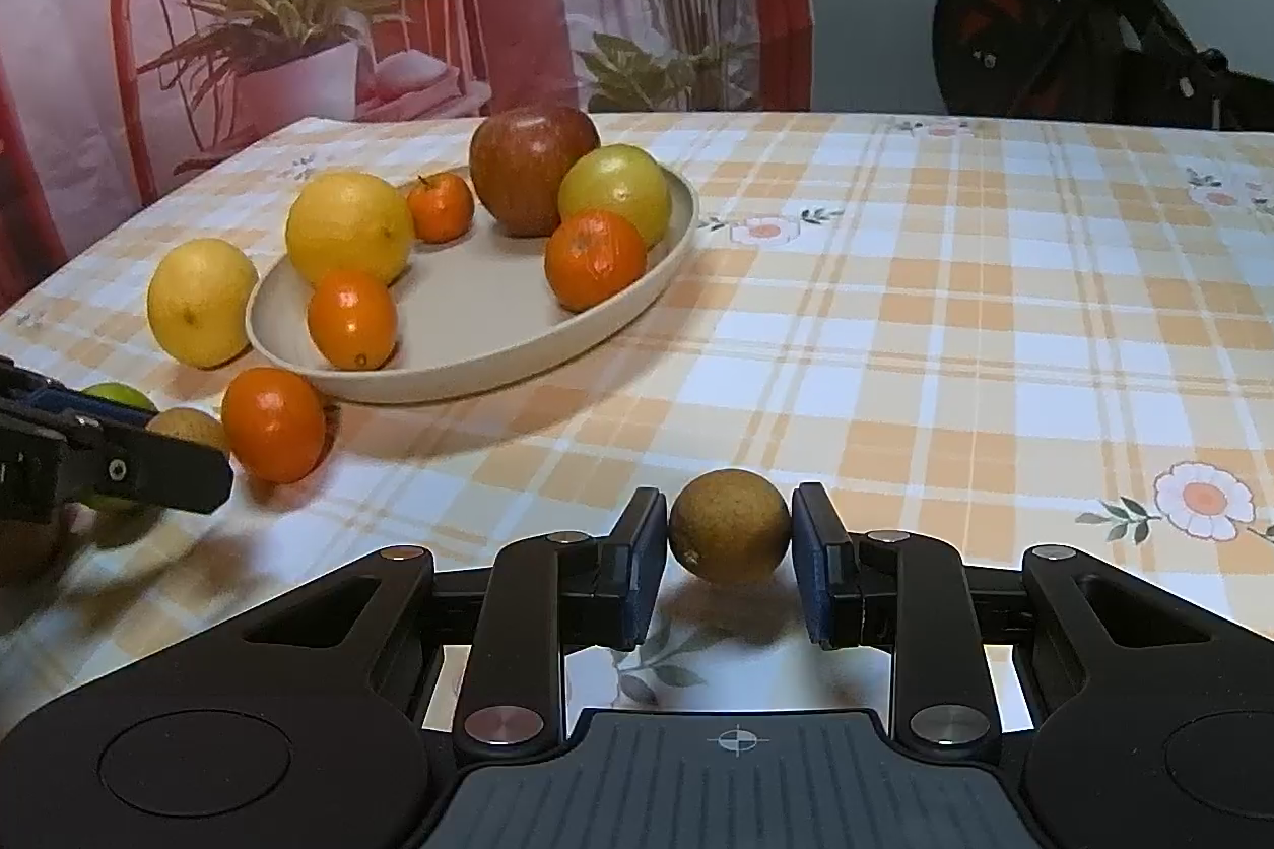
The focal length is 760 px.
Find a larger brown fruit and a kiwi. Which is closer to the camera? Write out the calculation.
Larger brown fruit: at (523, 153), depth ≈ 31.1 cm
Kiwi: at (726, 525), depth ≈ 13.5 cm
Compare the depths: 13.5 < 31.1
Answer: kiwi
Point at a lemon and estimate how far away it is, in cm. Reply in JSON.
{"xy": [348, 217], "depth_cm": 28.7}
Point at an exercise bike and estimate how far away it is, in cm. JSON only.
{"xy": [1048, 15], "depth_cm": 112.8}
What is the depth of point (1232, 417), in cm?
19.8
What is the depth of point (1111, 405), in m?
0.212
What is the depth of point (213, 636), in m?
0.061
